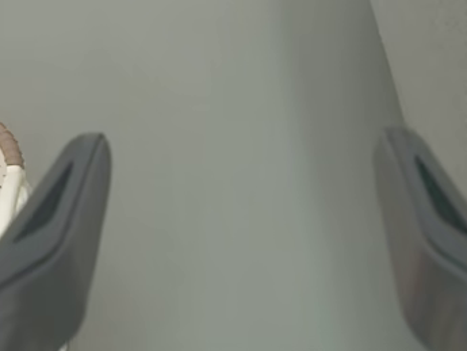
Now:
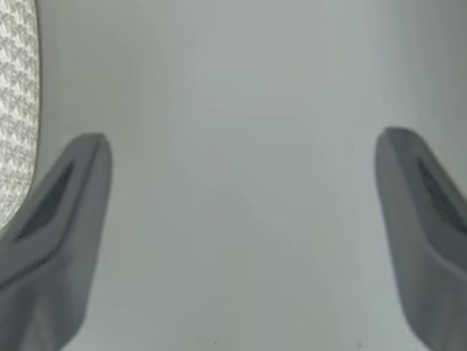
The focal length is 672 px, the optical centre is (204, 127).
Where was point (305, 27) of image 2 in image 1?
[273, 300]
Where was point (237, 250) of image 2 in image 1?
out of view
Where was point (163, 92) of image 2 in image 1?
out of view
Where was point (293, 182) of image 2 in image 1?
out of view
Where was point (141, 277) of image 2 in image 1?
out of view
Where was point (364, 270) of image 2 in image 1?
out of view
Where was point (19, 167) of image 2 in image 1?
out of view
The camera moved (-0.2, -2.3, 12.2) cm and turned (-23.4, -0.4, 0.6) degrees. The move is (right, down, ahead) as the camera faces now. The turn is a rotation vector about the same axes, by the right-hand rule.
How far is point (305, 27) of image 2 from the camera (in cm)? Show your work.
In image 1: (273, 300)
Lens distortion: small
With the camera's turn undone = (273, 300) rotated by (23.4, 0.4, -0.6) degrees = (277, 20)
Shift in x = 277 − 305 = -28 px
Pixels from centre = 277 − 204 = 73 px
Depth = (focal length × move right − pixels from centre × move ahead) ÷ shift = (672 × (-0.2) − 73 × 12.2) ÷ (-28) = (-134.4 − 890.6) ÷ (-28) = -1025 ÷ (-28) = 36.6 cm
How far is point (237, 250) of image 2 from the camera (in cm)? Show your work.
In image 1: out of view, so can't triangulate
Depth by eye ≈ 34.0 cm
